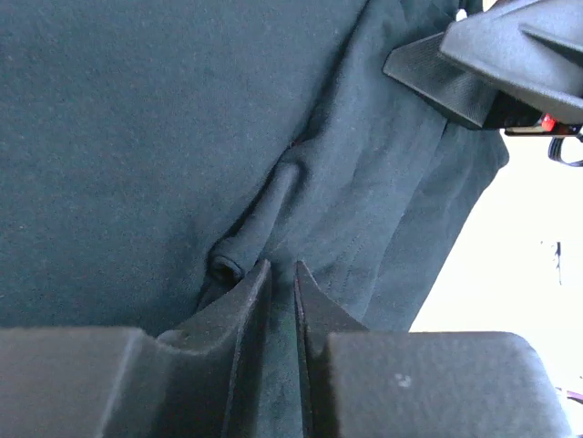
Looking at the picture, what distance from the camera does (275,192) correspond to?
145mm

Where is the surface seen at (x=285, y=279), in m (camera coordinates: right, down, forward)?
(-0.004, 0.023, 0.150)

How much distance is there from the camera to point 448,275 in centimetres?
29.0

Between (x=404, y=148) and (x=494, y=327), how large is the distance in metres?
0.285

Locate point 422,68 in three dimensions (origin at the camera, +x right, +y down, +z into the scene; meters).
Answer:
(0.070, -0.085, 0.195)

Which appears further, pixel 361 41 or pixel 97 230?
pixel 361 41

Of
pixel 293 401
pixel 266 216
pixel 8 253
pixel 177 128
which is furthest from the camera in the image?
pixel 293 401

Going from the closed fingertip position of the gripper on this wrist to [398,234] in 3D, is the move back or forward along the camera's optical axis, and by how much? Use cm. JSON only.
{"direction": "forward", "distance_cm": 6.5}

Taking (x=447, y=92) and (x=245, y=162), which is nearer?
(x=245, y=162)

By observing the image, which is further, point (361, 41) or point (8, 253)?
point (361, 41)

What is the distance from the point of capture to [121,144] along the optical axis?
0.105 meters

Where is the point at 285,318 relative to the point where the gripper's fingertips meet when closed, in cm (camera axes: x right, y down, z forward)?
(0.2, 2.3, 0.1)

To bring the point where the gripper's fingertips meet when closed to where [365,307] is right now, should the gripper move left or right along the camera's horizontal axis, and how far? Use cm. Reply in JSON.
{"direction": "right", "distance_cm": 4.5}

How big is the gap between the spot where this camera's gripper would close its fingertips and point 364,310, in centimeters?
6.9

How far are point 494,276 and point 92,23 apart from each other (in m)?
0.398

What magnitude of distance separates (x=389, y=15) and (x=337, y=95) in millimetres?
68

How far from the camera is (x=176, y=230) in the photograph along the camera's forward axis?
0.390 ft

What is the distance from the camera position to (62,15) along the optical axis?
9.4 cm

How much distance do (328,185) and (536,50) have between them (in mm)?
106

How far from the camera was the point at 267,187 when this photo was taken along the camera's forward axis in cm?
14.7

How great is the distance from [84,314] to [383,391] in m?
0.101

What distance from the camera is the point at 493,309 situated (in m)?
0.377

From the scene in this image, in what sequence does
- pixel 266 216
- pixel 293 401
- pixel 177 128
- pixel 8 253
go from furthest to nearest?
pixel 293 401, pixel 266 216, pixel 177 128, pixel 8 253

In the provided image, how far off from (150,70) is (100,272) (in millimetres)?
63

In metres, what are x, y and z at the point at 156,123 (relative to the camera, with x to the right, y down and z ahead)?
(-0.043, -0.032, 0.112)

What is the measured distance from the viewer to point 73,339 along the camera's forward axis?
33mm

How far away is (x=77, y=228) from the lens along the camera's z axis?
9.9cm
